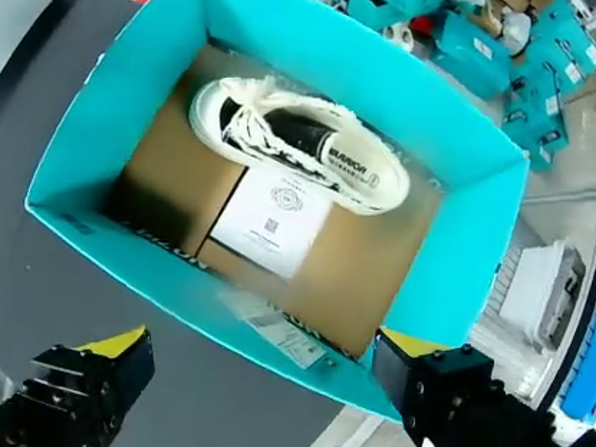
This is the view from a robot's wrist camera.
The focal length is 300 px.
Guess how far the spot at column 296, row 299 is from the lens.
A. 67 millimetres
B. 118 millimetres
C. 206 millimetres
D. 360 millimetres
D
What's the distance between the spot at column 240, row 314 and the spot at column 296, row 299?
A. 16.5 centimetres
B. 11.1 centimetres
B
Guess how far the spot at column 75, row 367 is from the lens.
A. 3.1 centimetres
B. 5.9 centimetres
B
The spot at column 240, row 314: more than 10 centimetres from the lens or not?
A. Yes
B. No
A
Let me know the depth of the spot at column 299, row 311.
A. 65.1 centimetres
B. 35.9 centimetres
B
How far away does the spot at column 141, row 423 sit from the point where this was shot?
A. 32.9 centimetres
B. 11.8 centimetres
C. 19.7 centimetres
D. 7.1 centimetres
A
